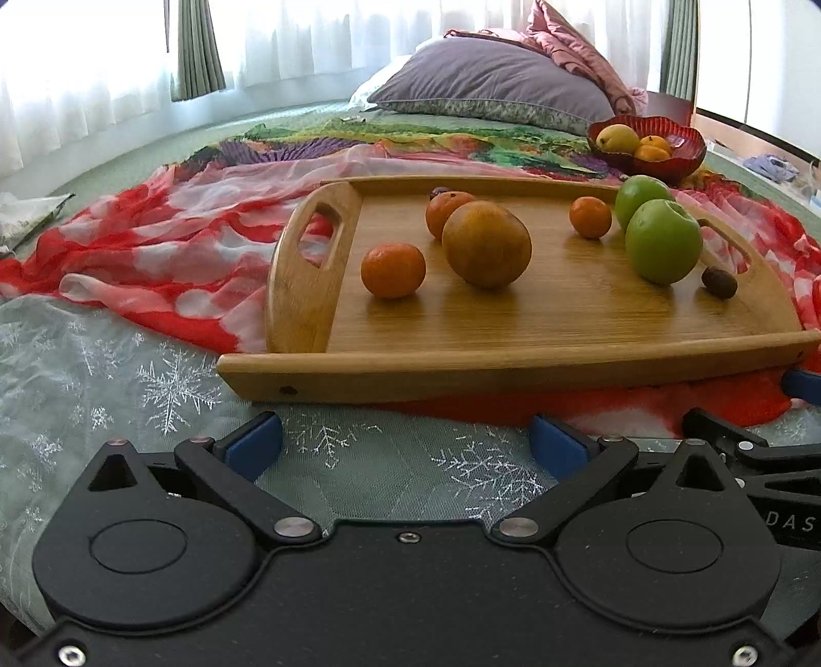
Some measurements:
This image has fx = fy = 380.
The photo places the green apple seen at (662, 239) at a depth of 199 mm.
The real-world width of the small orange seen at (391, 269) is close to 34 mm.
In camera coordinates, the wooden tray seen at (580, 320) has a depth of 195 mm.
